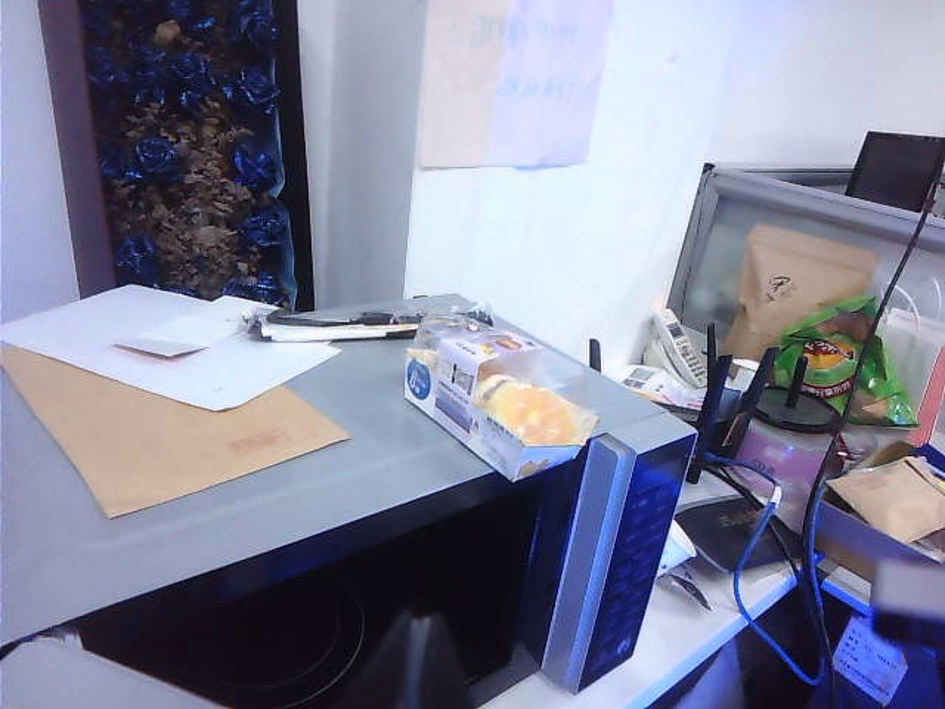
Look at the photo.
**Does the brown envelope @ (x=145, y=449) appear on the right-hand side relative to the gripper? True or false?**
False

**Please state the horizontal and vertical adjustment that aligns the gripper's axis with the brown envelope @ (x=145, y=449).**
Left by 18.9 cm, then down by 15.6 cm

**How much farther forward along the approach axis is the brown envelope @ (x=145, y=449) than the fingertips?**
~24.7 cm

